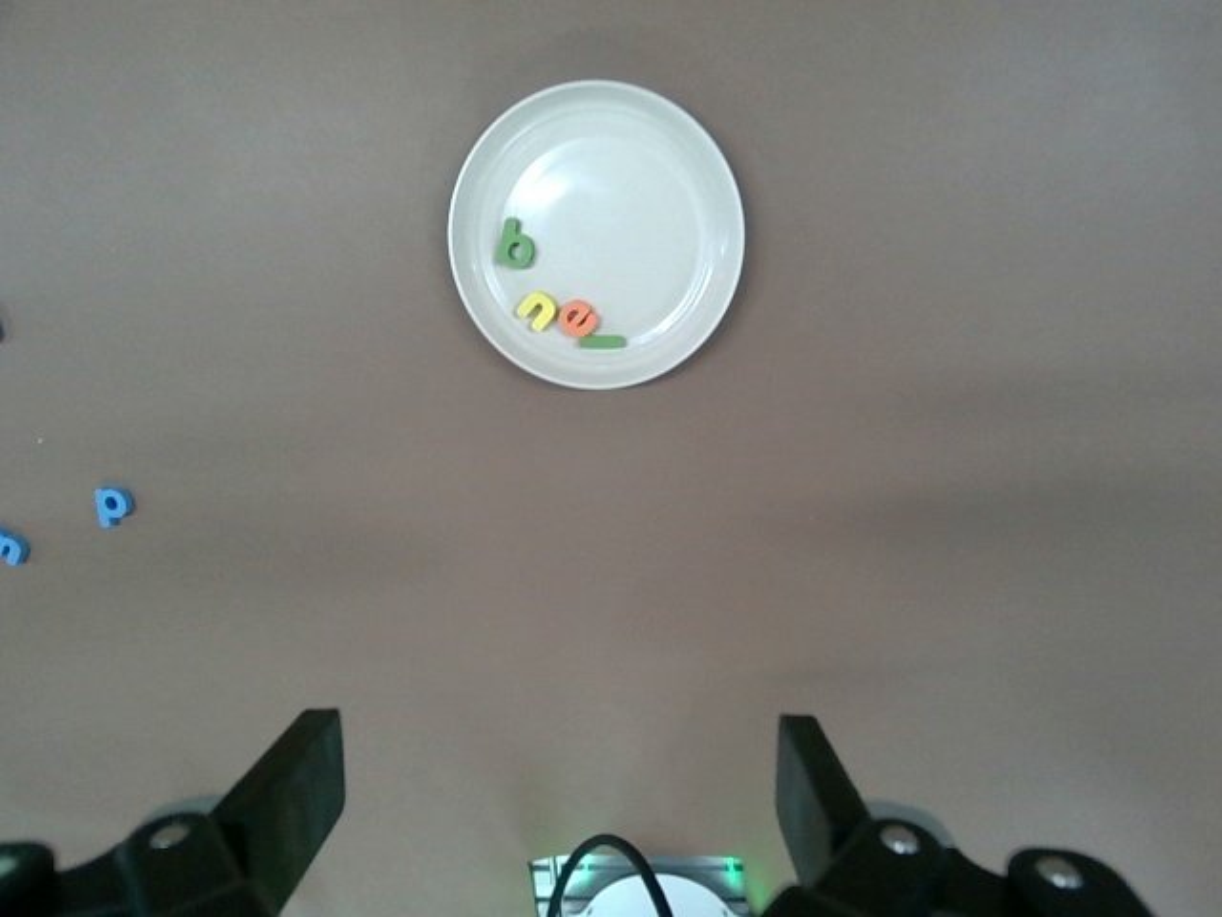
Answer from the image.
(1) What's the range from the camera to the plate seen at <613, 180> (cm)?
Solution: Approximately 50.1 centimetres.
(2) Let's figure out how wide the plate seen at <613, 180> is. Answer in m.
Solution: Approximately 0.198 metres.
